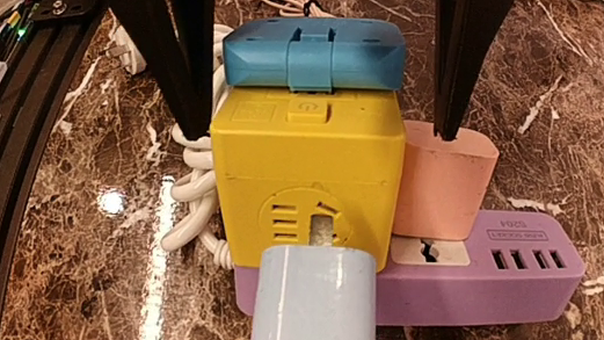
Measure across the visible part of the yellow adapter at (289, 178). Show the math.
Physical size ~ 5.6 cm
Endpoints: (217, 176), (399, 181)
Size in pixels = sqrt((399 - 217)**2 + (181 - 176)**2) = 182 px
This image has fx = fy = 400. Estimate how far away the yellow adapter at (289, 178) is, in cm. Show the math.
Distance = focal length * physical size / size in pixels = 400 * 5.6 / 182 = 12.3 cm
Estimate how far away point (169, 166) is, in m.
0.220
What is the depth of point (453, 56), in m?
0.103
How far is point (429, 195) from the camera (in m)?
0.153
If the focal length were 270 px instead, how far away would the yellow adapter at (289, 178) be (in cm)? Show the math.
Distance = focal length * physical size / size in pixels = 270 * 5.6 / 182 = 8.3 cm
